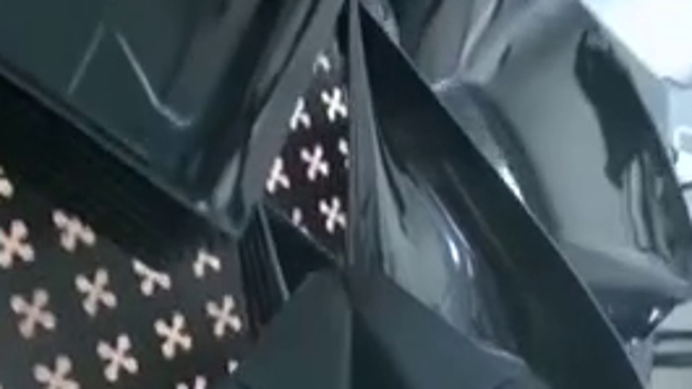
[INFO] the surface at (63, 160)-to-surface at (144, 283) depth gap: 3.3 cm
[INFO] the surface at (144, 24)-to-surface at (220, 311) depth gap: 2.5 cm
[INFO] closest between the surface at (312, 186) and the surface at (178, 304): the surface at (178, 304)
